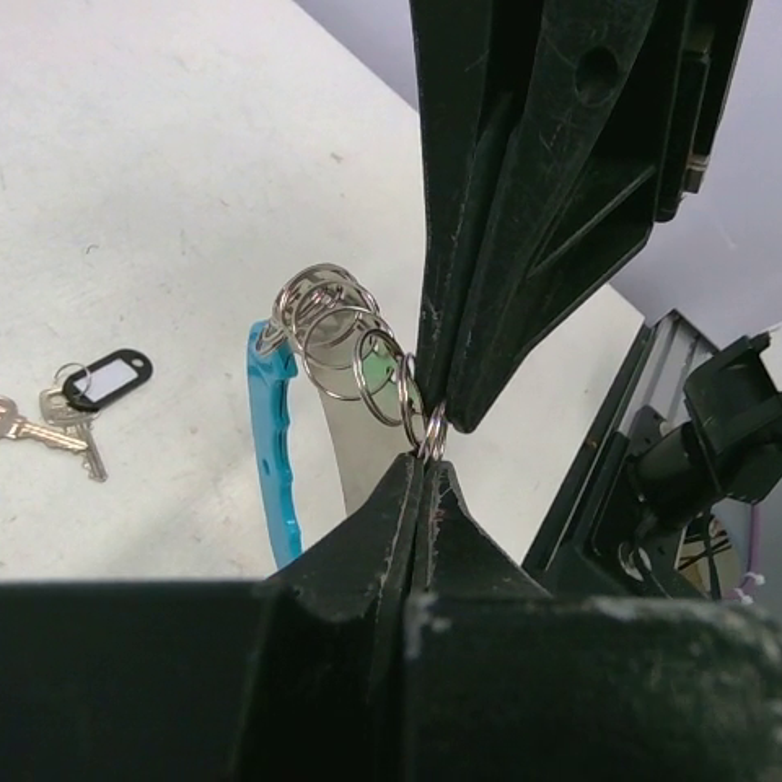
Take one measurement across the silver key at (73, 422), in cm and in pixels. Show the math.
True span ≈ 4.3 cm
Endpoints: (48, 389), (102, 459)
Apparent span = √((102 - 48)² + (459 - 389)²) = 88 px
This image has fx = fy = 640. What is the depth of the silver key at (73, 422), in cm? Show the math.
Depth = focal length · true span / apparent span = 640 · 4.3 / 88 = 31.3 cm
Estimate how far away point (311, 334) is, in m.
0.159
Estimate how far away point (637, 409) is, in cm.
58.5
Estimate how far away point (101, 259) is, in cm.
36.6
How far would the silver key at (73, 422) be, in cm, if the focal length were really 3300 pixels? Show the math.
Depth = focal length · true span / apparent span = 3300 · 4.3 / 88 = 161.2 cm
